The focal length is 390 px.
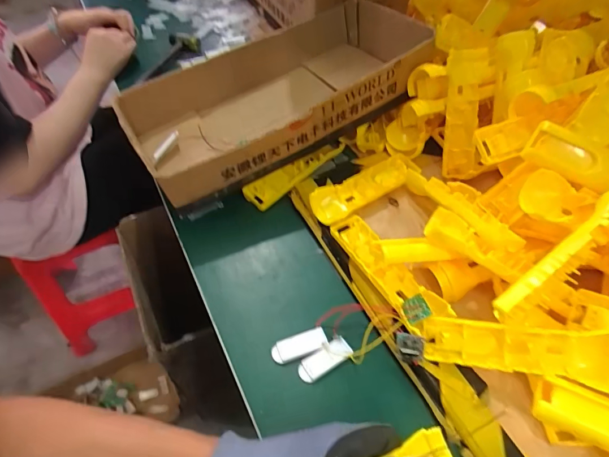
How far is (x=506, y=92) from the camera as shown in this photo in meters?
0.507

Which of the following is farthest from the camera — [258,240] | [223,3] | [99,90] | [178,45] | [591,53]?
[223,3]

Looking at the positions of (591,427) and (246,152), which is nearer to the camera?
(591,427)

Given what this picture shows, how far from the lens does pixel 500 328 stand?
0.366 meters

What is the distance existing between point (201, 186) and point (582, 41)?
0.542 metres

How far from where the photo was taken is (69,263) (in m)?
1.209

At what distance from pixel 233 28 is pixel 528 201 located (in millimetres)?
671

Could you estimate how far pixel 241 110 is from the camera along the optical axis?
2.111 feet

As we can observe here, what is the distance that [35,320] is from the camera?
3.909 ft

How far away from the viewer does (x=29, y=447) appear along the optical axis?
30.5 cm

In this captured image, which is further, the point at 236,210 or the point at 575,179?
the point at 236,210

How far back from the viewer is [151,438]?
0.315 m

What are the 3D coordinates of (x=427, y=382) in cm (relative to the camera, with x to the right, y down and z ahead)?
(11.8, 14.9, 37.9)

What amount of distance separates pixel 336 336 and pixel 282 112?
1.336 ft

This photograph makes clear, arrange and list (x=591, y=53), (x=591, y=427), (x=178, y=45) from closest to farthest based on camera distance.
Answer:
1. (x=591, y=427)
2. (x=591, y=53)
3. (x=178, y=45)

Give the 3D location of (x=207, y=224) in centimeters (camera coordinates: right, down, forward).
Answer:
(-12.8, -0.5, 50.1)

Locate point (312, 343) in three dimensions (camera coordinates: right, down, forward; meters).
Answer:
(0.007, 0.119, 0.402)

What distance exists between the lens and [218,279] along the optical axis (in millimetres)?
453

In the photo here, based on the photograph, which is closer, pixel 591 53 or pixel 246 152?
pixel 246 152

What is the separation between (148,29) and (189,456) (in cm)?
81.8

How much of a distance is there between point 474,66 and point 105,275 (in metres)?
1.208

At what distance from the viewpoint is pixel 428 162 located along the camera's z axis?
0.571 m

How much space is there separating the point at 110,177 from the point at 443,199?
65.6 centimetres
